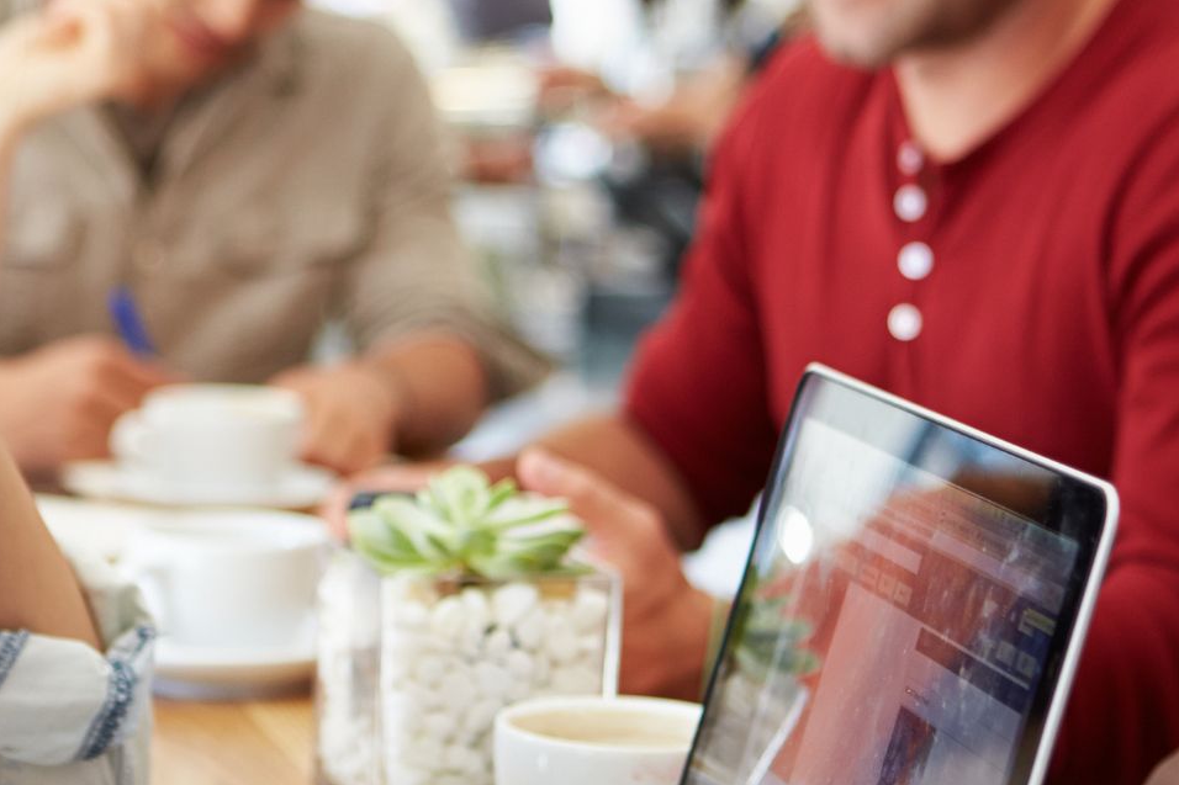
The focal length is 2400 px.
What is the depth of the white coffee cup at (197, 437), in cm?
188.6
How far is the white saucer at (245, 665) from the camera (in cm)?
143.5
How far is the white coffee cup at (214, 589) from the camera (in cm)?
146.6
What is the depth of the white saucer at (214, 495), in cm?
188.3
